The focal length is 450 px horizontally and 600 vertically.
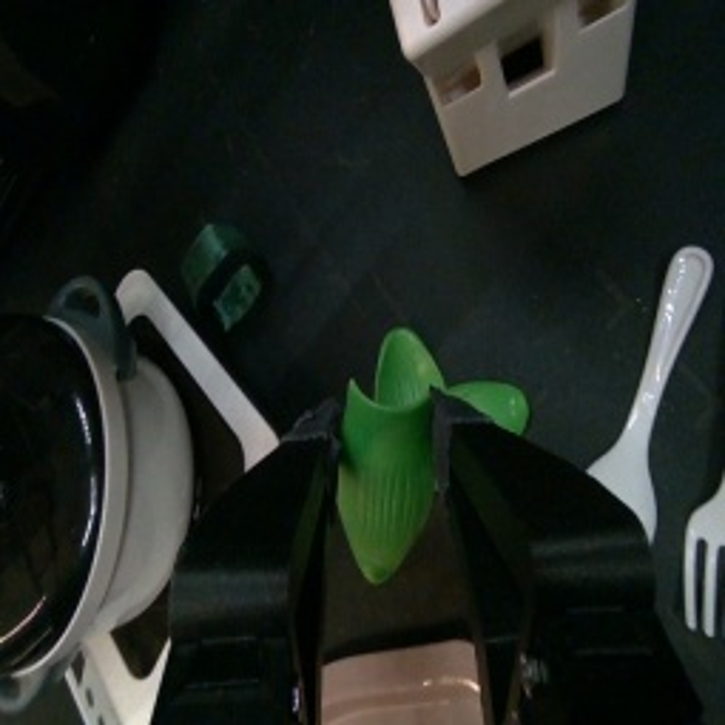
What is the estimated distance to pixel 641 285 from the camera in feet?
0.582

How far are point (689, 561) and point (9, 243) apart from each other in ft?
1.468

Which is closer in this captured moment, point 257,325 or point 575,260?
point 575,260

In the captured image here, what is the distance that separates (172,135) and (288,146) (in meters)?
0.092

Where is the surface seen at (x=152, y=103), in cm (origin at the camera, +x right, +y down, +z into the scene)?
(-14.2, -13.1, 29.9)

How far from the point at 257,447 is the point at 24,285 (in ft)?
0.812

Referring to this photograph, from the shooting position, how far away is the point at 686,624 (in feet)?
0.526

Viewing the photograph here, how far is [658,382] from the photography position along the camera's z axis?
0.170 meters

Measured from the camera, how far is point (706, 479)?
16.2cm

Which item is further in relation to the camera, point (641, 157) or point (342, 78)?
point (342, 78)

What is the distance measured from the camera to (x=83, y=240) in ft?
1.015

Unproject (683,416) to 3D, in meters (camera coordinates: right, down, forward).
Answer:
(0.122, 0.015, 0.167)

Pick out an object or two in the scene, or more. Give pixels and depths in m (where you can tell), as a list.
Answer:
- small green block [226, 277]
- white slotted holder [513, 66]: 0.171 m
- corn husk [402, 464]
- black table [311, 174]: 0.243 m
- rice cooker [72, 498]: 0.163 m

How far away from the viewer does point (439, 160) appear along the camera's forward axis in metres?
0.217

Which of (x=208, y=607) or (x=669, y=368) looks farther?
(x=669, y=368)

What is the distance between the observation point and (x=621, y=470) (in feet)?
0.558

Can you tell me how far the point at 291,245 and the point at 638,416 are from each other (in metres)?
0.173

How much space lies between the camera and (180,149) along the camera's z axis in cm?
28.3
